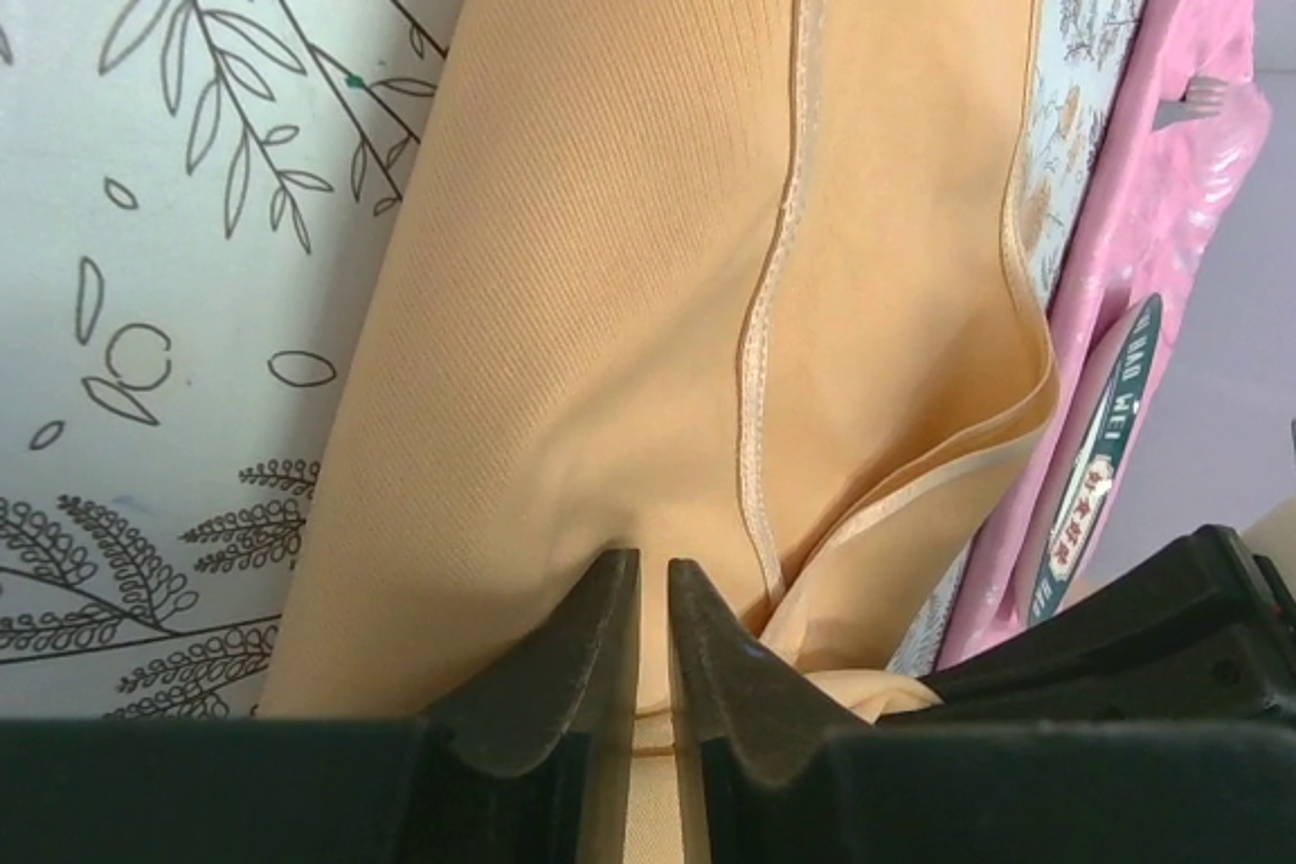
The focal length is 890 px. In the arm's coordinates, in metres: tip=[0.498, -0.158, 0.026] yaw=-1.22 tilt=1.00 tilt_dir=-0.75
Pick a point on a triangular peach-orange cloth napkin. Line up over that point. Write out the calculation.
Triangular peach-orange cloth napkin: pixel (703, 311)
Where the gripper would land: (621, 562)
Gap right in the image ≈ 0.020 m
Gap up in the image ≈ 0.040 m
Image right, in the arm's axes = (cos(yaw), sin(yaw)) = (cos(-1.22), sin(-1.22)) = (0.344, -0.939)
Image up, in the arm's axes = (-sin(yaw), cos(yaw)) = (0.939, 0.344)
Move = gap right × image right + gap up × image up = 0.020 × (0.344, -0.939) + 0.040 × (0.939, 0.344) = (0.044, -0.005) m
Goal = tip + move = (0.498, -0.158) + (0.044, -0.005) = (0.542, -0.163) m
Distance to move = √(0.044² + (-0.005)²) = 0.044 m
Lined up before moving (within 0.02 m)? 0.044 ≥ 0.02, so no
